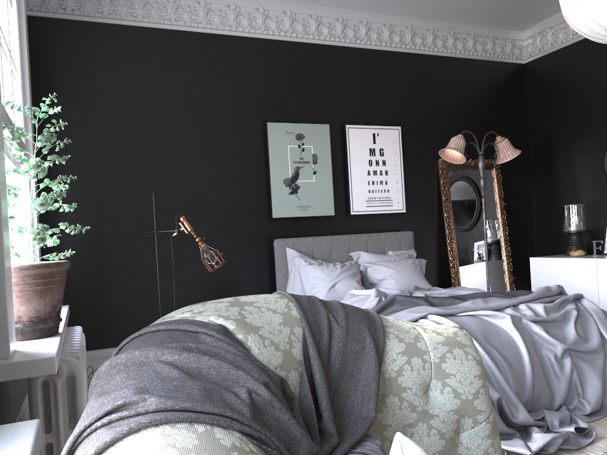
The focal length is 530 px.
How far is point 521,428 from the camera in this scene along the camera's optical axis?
3314mm

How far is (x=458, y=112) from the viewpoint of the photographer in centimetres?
683

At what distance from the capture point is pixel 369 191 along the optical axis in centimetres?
624

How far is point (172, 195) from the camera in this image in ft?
17.7

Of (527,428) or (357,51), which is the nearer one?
(527,428)

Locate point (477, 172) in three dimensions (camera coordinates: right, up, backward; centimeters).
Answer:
(228, 86, -688)

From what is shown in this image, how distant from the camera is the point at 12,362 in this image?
191 cm

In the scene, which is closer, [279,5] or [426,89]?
[279,5]

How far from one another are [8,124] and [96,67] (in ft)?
9.40

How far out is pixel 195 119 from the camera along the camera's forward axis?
18.1ft

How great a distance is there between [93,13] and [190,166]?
5.63ft

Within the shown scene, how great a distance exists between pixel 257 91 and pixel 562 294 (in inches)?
144

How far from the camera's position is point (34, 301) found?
2332mm

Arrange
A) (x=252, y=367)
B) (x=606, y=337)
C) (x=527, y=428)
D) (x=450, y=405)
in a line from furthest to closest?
(x=606, y=337)
(x=527, y=428)
(x=450, y=405)
(x=252, y=367)

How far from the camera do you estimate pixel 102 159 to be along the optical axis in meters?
5.14

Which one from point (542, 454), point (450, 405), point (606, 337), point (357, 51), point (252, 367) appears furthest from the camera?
point (357, 51)

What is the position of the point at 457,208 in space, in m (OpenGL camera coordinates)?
(1.97, 0.38, -6.70)

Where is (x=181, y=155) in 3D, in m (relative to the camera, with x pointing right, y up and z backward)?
(-1.26, 0.85, -5.44)

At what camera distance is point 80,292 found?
5.05 m

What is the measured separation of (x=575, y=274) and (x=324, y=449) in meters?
5.60

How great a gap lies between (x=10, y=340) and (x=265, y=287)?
12.6ft

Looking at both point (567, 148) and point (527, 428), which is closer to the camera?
point (527, 428)

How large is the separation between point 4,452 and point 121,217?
14.4 feet
